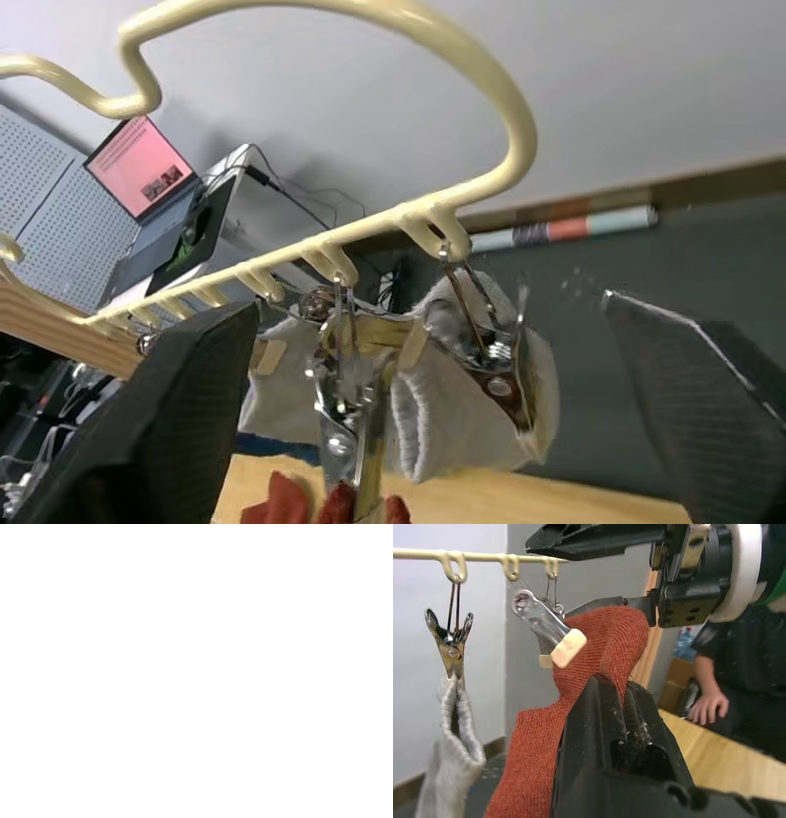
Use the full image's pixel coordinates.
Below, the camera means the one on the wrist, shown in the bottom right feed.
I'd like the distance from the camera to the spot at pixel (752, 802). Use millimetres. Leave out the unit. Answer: 49
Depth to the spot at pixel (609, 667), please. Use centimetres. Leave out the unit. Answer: 8.9
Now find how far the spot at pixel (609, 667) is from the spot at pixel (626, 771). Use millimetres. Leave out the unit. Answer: 37
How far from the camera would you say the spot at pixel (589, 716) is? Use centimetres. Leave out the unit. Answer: 6.8
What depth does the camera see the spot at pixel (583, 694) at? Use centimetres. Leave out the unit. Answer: 7.8
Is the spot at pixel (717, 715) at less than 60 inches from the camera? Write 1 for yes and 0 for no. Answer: 1
